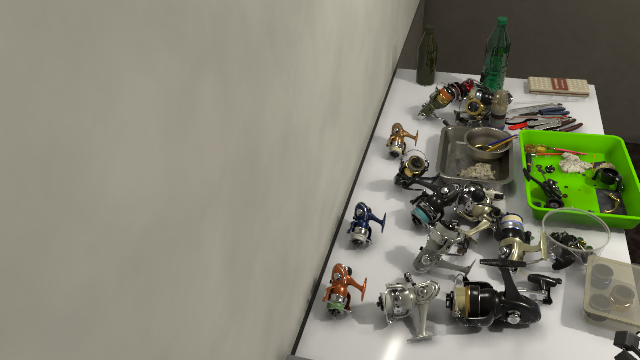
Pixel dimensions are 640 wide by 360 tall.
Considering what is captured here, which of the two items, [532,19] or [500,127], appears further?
[532,19]

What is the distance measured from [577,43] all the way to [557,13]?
18.5 centimetres

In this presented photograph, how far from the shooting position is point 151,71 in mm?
522

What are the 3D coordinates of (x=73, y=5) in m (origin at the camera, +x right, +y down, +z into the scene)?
(-0.179, -0.127, 0.411)

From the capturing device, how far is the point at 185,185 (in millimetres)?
617

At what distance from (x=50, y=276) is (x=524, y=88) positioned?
1.813 meters

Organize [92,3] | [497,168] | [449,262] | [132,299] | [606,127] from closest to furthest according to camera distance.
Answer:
[92,3] → [132,299] → [449,262] → [497,168] → [606,127]

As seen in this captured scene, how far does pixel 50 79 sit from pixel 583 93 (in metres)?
1.827

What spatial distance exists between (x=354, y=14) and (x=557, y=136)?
727mm

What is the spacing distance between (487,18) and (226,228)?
239.4cm

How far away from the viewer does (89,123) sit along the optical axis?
0.446 meters

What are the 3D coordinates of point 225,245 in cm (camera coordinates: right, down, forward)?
(-12.5, 8.7, 74.9)

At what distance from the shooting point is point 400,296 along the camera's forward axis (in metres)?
1.170

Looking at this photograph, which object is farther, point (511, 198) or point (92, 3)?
point (511, 198)

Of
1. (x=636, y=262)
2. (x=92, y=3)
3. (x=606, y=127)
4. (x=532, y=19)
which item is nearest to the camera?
(x=92, y=3)

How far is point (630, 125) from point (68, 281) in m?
3.067

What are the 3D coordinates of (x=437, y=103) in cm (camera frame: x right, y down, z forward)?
(36.8, -24.0, 177.3)

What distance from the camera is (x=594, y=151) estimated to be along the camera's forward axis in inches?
64.10

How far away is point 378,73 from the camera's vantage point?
1776 millimetres

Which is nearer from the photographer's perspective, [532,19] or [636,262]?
[636,262]

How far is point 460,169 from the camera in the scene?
5.247 feet

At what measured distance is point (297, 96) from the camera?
3.197 ft

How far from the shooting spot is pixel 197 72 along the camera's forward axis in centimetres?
61.0
